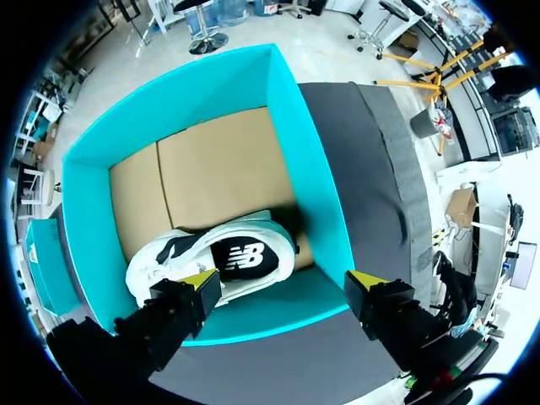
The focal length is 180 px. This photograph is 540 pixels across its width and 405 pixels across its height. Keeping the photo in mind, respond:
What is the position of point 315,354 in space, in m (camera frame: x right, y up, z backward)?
(0.070, -0.326, -0.288)

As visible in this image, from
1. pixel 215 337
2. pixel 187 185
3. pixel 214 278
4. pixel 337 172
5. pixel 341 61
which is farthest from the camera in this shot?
pixel 341 61

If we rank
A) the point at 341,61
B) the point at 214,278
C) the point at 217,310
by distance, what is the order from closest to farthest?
1. the point at 214,278
2. the point at 217,310
3. the point at 341,61

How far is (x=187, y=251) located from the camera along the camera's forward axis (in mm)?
170

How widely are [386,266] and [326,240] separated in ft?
0.69

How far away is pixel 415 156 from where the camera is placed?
12.58 inches

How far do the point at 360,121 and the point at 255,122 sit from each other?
0.671 ft

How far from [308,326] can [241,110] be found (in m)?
0.41

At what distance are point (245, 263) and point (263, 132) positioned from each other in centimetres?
20.1

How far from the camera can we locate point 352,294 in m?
0.09

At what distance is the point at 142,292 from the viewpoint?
161mm

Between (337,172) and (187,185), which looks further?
(337,172)

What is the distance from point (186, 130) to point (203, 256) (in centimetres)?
21.4

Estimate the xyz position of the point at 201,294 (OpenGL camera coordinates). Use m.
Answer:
(-0.045, -0.048, -0.082)

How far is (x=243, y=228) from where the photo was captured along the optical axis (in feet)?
0.59

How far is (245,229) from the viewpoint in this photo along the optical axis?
179 millimetres

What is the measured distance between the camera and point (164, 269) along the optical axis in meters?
0.17

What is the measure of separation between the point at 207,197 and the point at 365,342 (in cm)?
47.3

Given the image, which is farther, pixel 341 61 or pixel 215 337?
pixel 341 61

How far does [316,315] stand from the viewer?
5.74 inches

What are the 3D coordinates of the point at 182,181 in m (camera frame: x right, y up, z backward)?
(-0.163, 0.042, -0.253)

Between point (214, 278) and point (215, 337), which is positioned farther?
point (215, 337)

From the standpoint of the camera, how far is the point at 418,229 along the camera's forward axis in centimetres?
31.9
